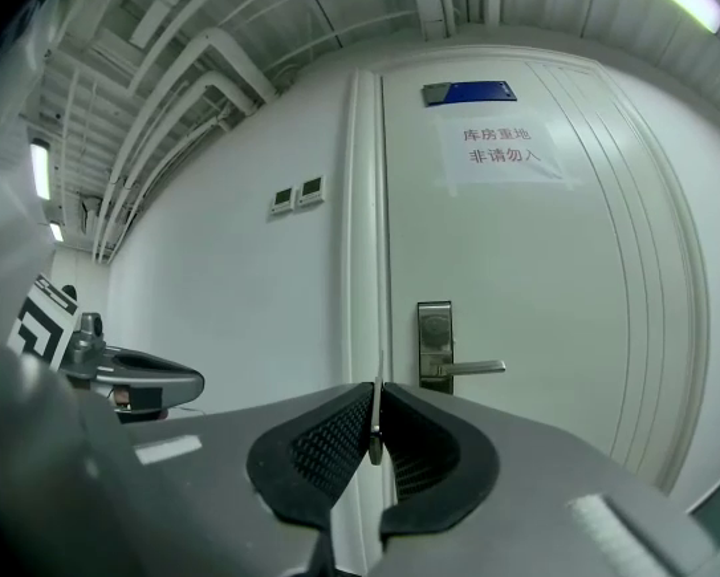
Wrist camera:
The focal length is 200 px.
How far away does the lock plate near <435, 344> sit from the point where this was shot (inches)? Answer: 14.2
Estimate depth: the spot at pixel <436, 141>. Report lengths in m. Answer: 0.416
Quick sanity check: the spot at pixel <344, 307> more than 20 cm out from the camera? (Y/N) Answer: Y
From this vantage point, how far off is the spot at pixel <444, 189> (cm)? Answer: 39.7
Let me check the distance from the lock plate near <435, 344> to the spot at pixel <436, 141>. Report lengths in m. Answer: 0.489
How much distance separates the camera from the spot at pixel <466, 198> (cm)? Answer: 37.6
